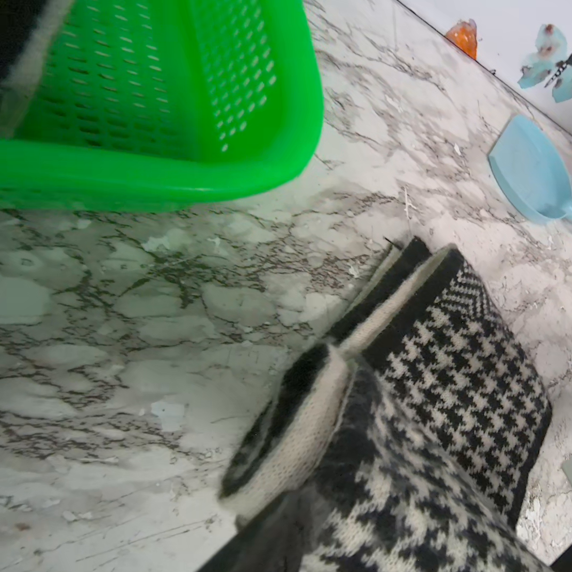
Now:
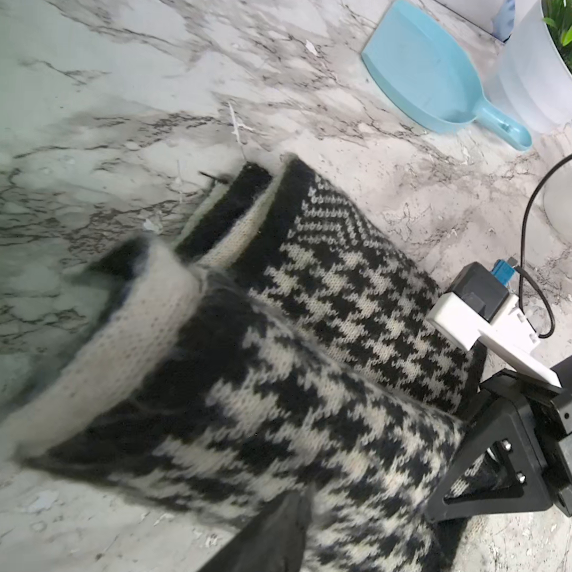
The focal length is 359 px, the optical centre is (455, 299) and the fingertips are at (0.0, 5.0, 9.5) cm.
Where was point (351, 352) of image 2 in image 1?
[458, 397]
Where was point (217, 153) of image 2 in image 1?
[394, 224]
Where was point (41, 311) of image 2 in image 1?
[292, 321]
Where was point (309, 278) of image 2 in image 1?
[442, 335]
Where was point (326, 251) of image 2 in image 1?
[458, 318]
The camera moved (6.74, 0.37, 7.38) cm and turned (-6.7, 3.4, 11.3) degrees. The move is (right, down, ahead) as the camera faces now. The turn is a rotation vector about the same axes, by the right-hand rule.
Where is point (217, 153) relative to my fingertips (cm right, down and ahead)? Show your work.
In image 1: (394, 224)
Lens distortion: small
With the camera's turn undone = (394, 224) rotated by (6.7, -3.4, -11.3) degrees = (351, 194)
Shift in x = 351 - 217 = 134 px
Pixels from centre = 351 - 455 = -104 px
Depth = (focal length * move right - pixels from centre * move ahead) / shift = (359 * 6.74 - (-104) * 7.38) / 134 = (2419.66 - (-767.52)) / 134 = 3187.18 / 134 = 23.8 cm
Right of the camera ~ -15.8 cm
Down from the camera ~ -9.1 cm
Offset = (right, down, depth) - fingertips = (-15.8, -9.1, 23.8) - (0.0, 5.0, 9.5) = (-15.8, -14.1, 14.3) cm
Would closing now pinch that exact spot? no
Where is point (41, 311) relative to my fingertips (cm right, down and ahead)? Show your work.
In image 1: (292, 321)
Lens distortion: small
With the camera's turn undone = (292, 321) rotated by (6.7, -3.4, -11.3) degrees = (270, 314)
Shift in x = 270 - 41 = 229 px
Pixels from centre = 270 - 455 = -185 px
Depth = (focal length * move right - pixels from centre * move ahead) / shift = (359 * 6.74 - (-185) * 7.38) / 229 = (2419.66 - (-1365.3)) / 229 = 3784.96 / 229 = 16.5 cm
Right of the camera = (x - centre x) * depth / focal length = (41 - 455) * 16.5 / 359 = -19.0 cm
Down from the camera = (y - centre y) * depth / focal length = (311 - 299) * 16.5 / 359 = 0.6 cm
Offset = (right, down, depth) - fingertips = (-19.0, 0.6, 16.5) - (0.0, 5.0, 9.5) = (-19.0, -4.4, 7.0) cm
Would closing now pinch that exact spot? no
